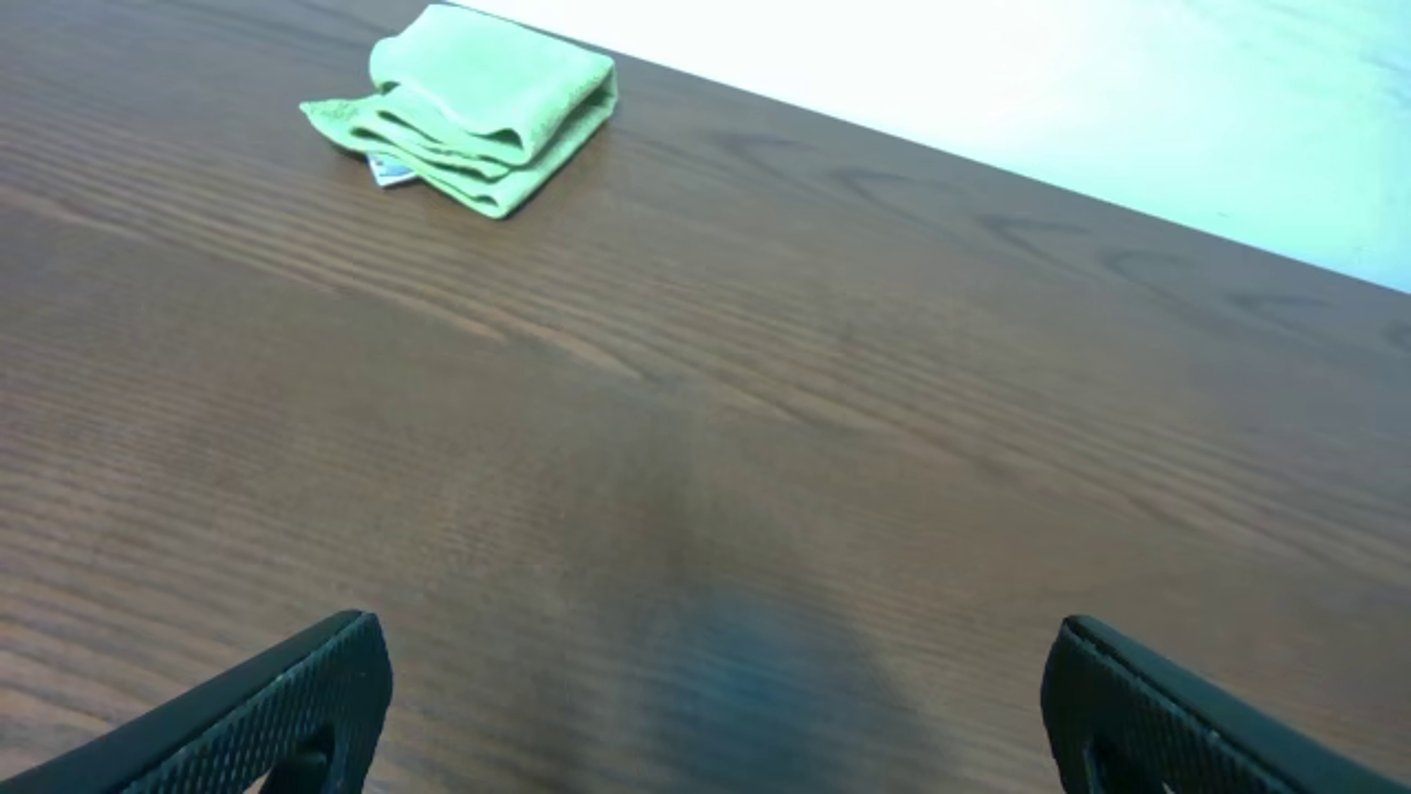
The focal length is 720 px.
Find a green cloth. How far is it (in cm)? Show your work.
Position in the image: (492, 100)
Edges: (372, 53), (575, 149)
Apparent size = sqrt((575 - 372)^2 + (149 - 53)^2) = 225 px
True size ≈ 12.4 cm
Depth = focal length * true size / apparent size = 720 * 12.4 / 225 = 39.7 cm
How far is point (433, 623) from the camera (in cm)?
22.3
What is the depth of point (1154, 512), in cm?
33.8
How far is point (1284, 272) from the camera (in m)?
0.571
